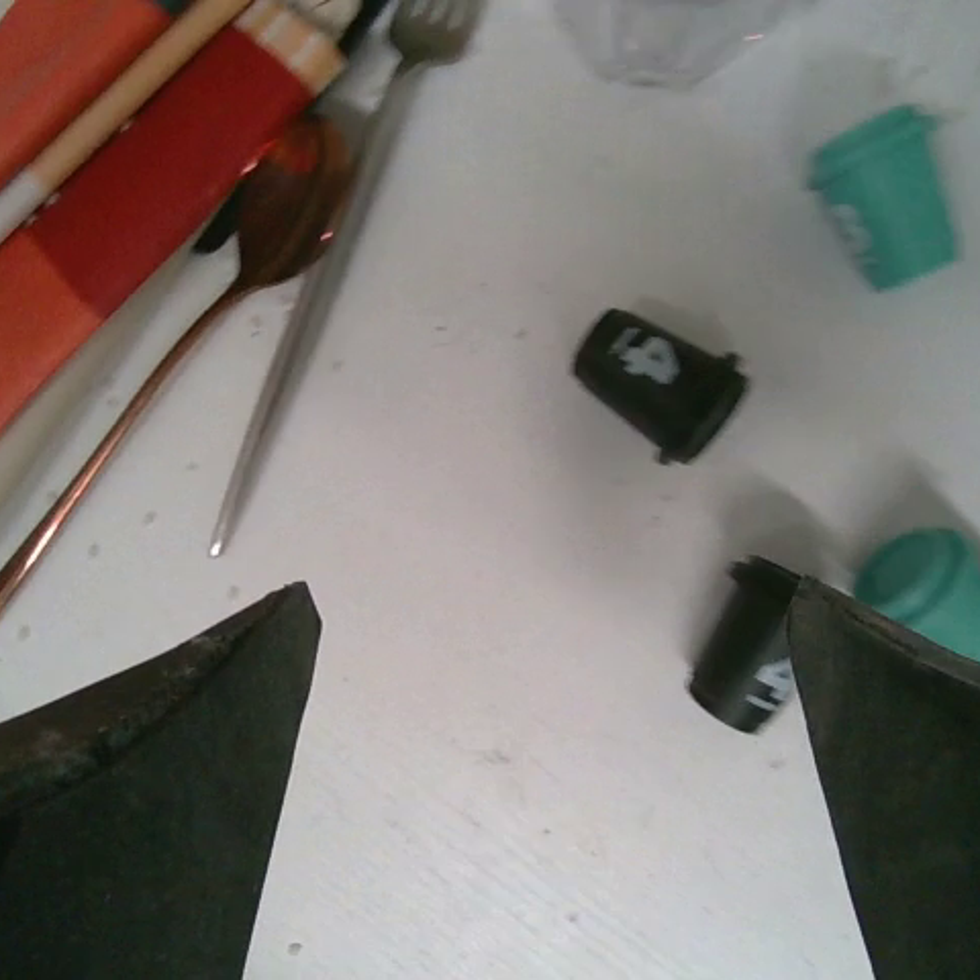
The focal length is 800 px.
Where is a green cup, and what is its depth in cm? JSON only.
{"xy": [874, 178], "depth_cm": 21.1}
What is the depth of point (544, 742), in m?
0.244
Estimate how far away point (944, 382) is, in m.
0.234
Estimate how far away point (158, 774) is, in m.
0.084
